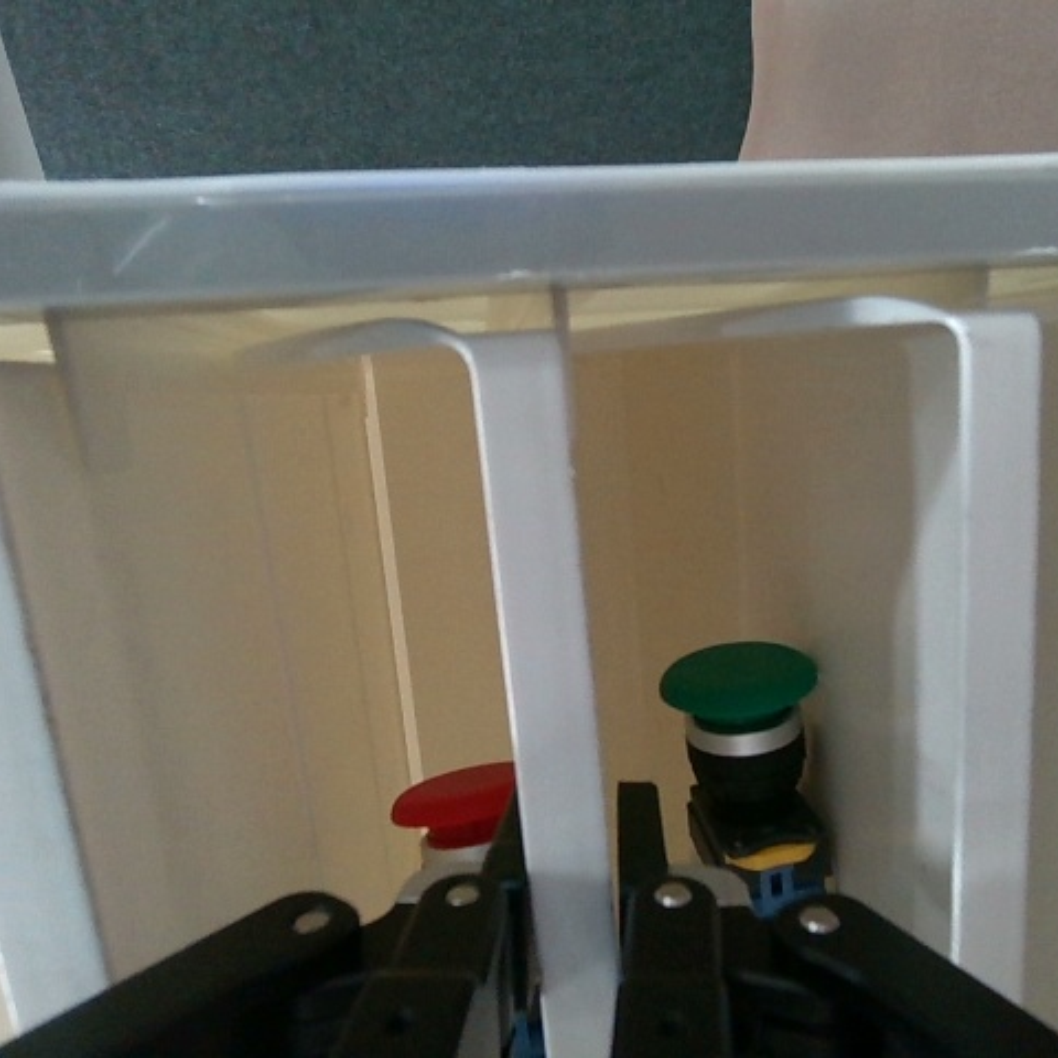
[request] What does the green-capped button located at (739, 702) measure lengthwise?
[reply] 3.7 cm
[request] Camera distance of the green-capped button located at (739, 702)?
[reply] 20.2 cm
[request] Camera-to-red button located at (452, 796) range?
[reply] 18.9 cm
